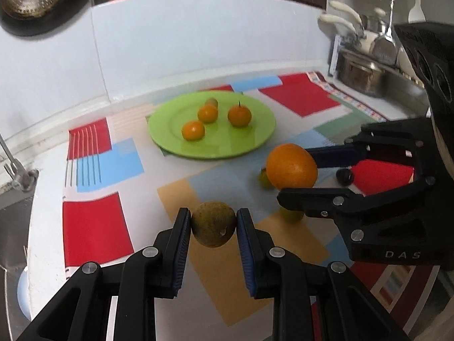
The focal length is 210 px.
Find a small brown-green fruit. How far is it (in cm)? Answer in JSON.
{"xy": [213, 228], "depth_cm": 11.0}
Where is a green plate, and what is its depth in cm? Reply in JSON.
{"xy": [242, 149], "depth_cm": 28.4}
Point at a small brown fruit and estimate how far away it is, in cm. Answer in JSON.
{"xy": [212, 101], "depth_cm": 38.0}
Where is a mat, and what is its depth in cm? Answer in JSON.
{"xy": [95, 229], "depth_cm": 20.2}
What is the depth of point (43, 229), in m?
0.197
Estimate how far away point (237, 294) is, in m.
0.156
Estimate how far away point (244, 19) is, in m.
0.396
